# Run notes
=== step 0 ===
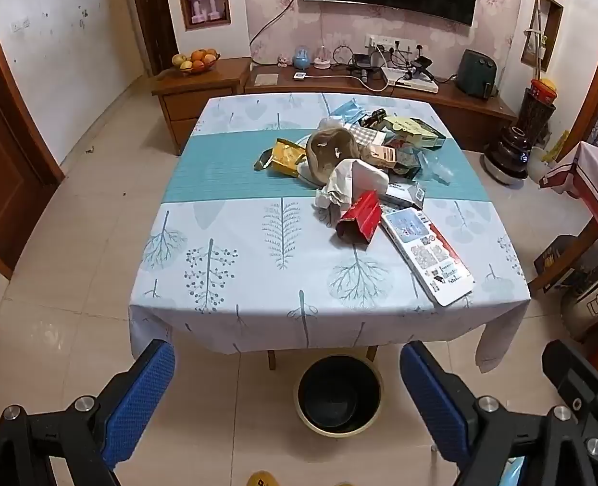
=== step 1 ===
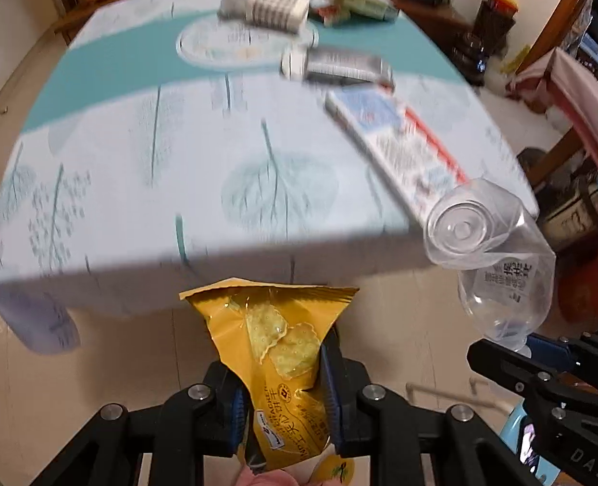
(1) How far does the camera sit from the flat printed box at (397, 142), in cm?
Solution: 26.4
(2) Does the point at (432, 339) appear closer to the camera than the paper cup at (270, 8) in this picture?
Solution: nope
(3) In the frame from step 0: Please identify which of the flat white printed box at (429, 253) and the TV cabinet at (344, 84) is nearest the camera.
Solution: flat white printed box
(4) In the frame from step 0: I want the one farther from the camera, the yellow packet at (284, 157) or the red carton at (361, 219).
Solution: yellow packet
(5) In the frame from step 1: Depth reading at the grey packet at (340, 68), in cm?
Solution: 29.8
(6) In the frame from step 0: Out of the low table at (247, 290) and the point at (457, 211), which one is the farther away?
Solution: point at (457, 211)
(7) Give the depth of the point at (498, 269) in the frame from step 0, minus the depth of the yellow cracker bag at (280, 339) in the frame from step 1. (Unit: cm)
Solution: 33.3
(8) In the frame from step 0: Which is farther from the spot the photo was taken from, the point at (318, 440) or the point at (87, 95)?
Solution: point at (87, 95)
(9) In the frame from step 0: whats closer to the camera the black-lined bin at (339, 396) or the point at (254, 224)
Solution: point at (254, 224)
